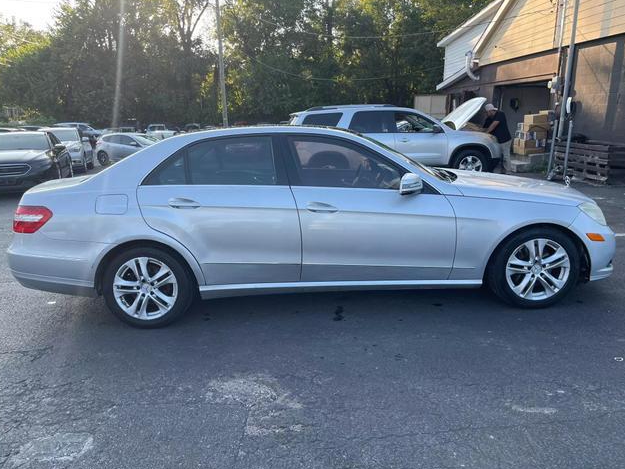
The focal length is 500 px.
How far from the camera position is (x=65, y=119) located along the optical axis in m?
41.8

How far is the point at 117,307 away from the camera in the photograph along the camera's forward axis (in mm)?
4055

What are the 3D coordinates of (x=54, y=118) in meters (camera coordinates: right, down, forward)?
(-21.46, -9.65, 41.45)

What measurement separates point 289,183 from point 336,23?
3882 cm

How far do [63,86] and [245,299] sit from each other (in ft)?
140

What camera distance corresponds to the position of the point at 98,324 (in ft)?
13.9

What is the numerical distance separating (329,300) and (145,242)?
171cm

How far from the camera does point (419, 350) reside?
363cm

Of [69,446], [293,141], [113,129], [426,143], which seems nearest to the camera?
[69,446]

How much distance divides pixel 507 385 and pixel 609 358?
2.84ft

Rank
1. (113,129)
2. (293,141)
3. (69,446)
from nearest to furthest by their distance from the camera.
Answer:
1. (69,446)
2. (293,141)
3. (113,129)

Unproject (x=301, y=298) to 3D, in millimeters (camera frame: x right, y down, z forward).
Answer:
(-103, 604, 4709)

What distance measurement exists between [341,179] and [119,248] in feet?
6.17

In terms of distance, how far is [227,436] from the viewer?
108 inches

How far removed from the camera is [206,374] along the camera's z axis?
339cm

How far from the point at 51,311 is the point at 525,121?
13.9 m

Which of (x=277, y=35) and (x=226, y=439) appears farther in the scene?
(x=277, y=35)

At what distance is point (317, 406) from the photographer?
118 inches

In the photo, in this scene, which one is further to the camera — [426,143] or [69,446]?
[426,143]

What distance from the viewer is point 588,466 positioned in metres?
2.42

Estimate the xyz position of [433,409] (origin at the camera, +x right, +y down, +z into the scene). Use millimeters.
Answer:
(708, 1024, 2924)

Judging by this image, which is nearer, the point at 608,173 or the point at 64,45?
the point at 608,173

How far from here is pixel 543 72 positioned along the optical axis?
15.2 meters
